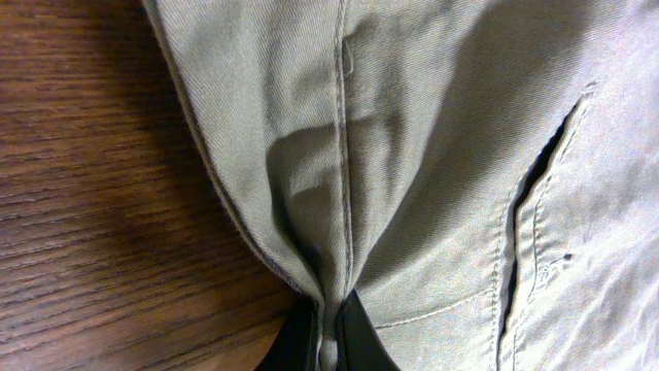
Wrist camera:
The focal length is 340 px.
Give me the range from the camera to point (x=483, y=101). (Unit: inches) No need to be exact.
The camera is 4 inches from point (x=483, y=101).

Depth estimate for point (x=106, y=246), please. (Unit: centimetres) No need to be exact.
It's about 7 centimetres away.

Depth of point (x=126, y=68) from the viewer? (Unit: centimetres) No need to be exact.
Point (x=126, y=68) sits about 7 centimetres away.

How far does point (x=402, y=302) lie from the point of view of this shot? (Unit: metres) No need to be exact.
I'd estimate 0.10 metres.

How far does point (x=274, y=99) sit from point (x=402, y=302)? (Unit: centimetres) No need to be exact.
Somewhere around 7 centimetres.

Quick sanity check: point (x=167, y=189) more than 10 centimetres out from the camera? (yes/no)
no

